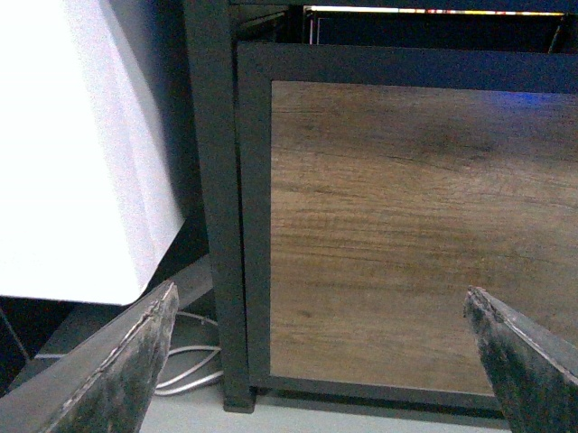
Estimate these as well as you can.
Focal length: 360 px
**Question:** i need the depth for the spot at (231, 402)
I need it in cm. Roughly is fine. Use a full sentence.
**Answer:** The distance between the lens and the spot at (231, 402) is 58 cm.

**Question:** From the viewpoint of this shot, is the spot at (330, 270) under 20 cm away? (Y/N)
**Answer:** N.

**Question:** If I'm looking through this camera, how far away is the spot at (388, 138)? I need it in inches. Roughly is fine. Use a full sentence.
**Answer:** Relative to the camera, the spot at (388, 138) sits at a depth of 12 in.

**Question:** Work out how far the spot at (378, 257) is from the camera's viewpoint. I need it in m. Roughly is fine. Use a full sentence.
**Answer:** The spot at (378, 257) appears at a camera distance of 0.38 m.

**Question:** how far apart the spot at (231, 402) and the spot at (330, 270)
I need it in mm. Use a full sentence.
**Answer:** The Euclidean distance from the spot at (231, 402) to the spot at (330, 270) measures 333 mm.

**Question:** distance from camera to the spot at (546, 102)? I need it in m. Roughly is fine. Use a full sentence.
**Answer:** In this image, the depth of the spot at (546, 102) is roughly 0.29 m.

